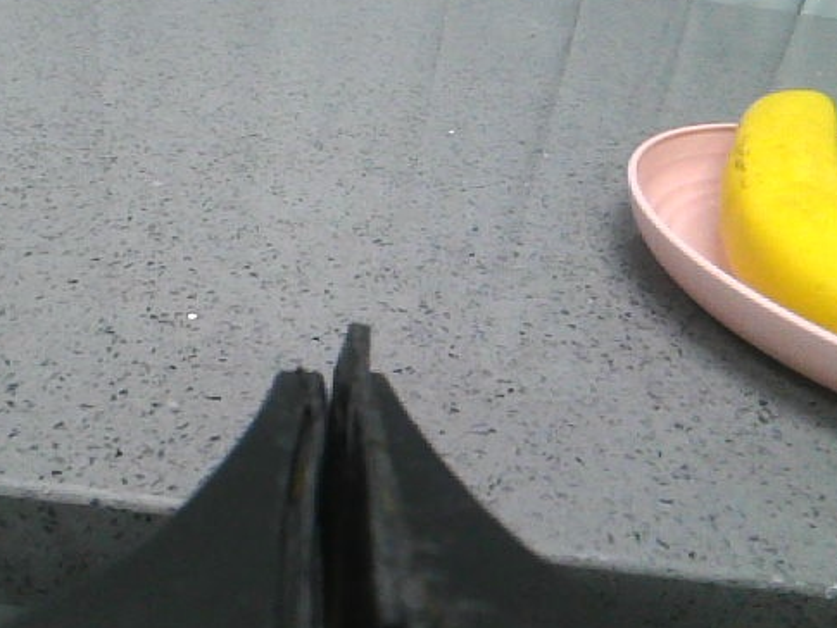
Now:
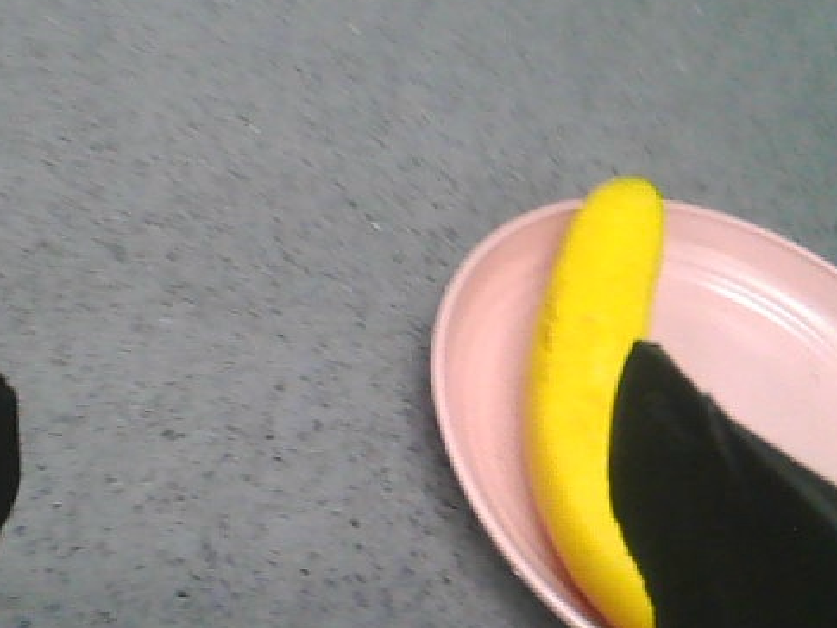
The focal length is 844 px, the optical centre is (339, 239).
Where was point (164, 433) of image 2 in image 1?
[372, 246]
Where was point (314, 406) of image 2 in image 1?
[511, 244]
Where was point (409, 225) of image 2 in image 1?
[578, 157]
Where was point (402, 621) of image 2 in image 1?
[627, 374]
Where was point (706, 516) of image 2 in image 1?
on the gripper
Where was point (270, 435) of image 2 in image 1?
[470, 256]
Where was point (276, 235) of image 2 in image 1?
[455, 153]
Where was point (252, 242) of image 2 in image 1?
[434, 155]
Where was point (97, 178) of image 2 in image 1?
[293, 114]
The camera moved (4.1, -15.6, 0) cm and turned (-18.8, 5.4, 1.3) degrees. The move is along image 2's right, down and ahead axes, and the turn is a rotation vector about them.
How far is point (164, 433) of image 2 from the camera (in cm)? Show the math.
Match in image 1: (372, 246)
Lens distortion: small
Corrected for the turn = (372, 246) rotated by (18.8, -5.4, -1.3) degrees = (288, -41)
Parallax in y = -41 - 433 = -474 px
Pixels from centre = -41 - 239 = -280 px
Depth = (focal length * move down - pixels from centre * move ahead) / parallax = (844 * (-15.6) - (-280) * 0) / (-474) = (-13166.4 - 0) / (-474) = -13166.4 / (-474) = 27.8 cm
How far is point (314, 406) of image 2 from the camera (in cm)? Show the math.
Match in image 1: (511, 244)
Lens distortion: small
Corrected for the turn = (511, 244) rotated by (18.8, -5.4, -1.3) degrees = (433, -44)
Parallax in y = -44 - 406 = -450 px
Pixels from centre = -44 - 239 = -283 px
Depth = (focal length * move down - pixels from centre * move ahead) / parallax = (844 * (-15.6) - (-283) * 0) / (-450) = (-13166.4 - 0) / (-450) = -13166.4 / (-450) = 29.3 cm
